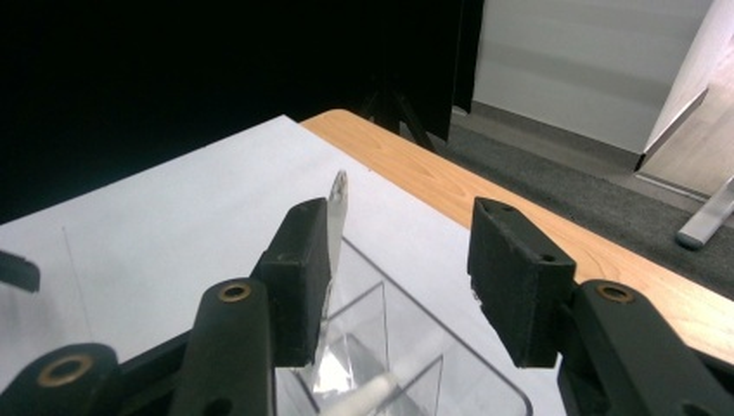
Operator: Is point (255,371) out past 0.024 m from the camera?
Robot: Yes.
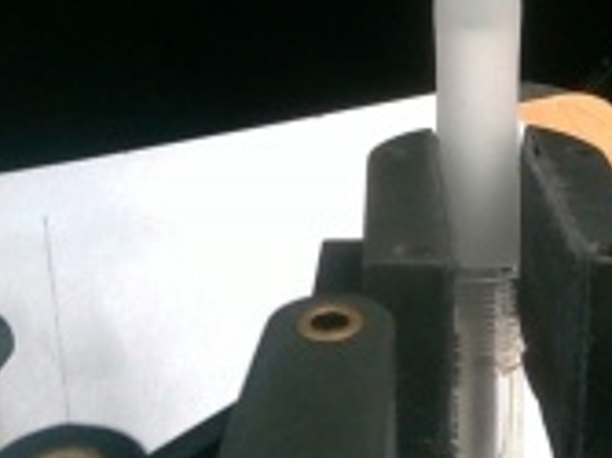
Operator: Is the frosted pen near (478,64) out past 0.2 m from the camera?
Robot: No.
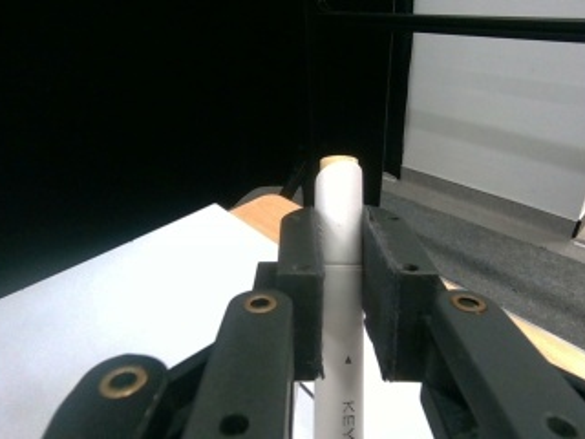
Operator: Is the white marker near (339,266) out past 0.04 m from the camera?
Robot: Yes.
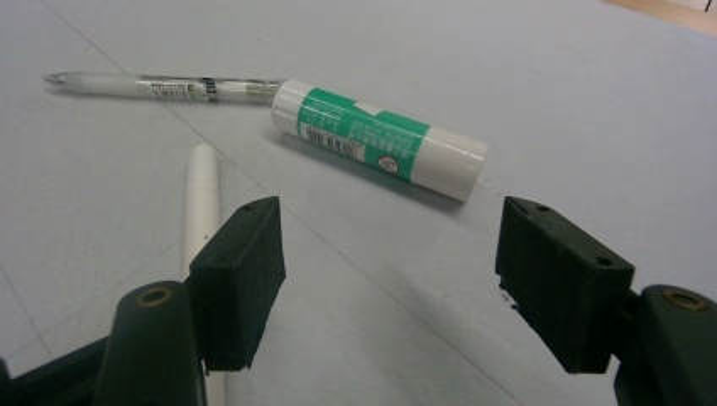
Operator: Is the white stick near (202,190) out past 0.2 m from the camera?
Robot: No.
